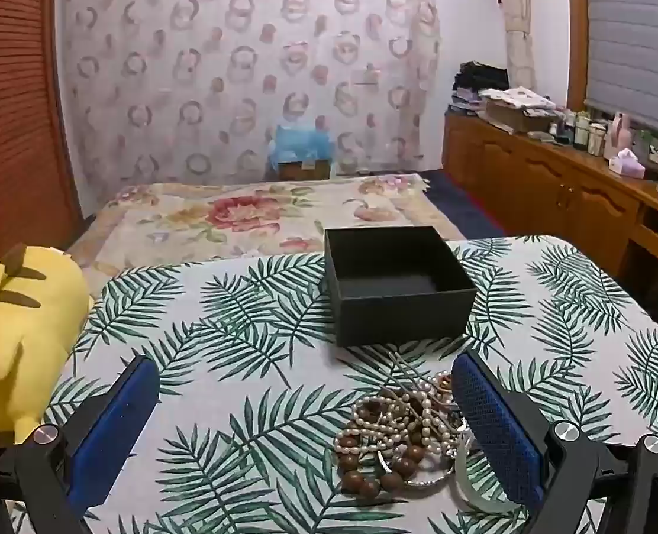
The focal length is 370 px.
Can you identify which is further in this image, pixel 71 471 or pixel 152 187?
pixel 152 187

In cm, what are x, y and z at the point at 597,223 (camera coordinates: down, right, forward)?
(-16.5, 109.8, 118.0)

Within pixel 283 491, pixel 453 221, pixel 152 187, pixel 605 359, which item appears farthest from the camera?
pixel 152 187

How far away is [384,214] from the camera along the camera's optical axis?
1.268 metres

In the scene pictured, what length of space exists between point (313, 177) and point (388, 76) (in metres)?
0.811

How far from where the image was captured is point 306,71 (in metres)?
1.930

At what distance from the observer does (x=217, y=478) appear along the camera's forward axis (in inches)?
8.36

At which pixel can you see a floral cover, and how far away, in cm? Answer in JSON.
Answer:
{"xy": [259, 213], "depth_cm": 126.4}

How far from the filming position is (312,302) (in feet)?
1.262

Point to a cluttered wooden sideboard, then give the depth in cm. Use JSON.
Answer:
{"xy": [573, 183], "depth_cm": 129.1}

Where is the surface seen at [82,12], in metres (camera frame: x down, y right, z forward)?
(-1.488, -1.417, 1.357)

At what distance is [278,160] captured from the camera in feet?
6.730

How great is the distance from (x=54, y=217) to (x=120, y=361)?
101.8cm

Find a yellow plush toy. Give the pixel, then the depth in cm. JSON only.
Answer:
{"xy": [5, 343], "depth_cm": 36.6}

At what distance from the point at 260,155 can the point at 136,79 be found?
35.75 inches

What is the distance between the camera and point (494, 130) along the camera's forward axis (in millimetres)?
1766

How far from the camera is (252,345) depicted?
328 mm

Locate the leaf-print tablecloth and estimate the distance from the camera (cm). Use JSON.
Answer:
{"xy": [247, 473], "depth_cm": 21.8}

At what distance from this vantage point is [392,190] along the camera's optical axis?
146.9 cm

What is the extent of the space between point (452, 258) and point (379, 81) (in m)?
2.006

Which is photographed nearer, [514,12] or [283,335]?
[283,335]
